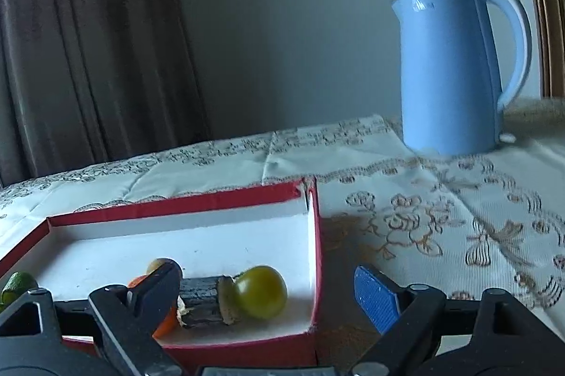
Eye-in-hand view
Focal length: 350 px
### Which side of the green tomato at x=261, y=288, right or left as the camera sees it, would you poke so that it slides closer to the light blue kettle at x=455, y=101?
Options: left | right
left

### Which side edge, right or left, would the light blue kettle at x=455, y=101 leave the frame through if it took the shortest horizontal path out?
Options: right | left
right

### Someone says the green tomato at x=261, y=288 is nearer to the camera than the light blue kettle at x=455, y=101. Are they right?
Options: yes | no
yes

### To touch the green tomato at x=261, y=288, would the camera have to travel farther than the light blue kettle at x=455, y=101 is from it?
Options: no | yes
no

